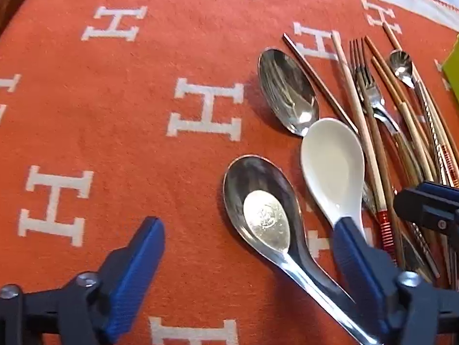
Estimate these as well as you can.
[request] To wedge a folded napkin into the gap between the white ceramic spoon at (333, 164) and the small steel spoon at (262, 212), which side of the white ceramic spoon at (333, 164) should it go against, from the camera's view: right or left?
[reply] left
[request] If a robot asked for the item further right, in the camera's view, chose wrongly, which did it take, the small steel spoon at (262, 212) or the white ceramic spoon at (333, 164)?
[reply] the small steel spoon
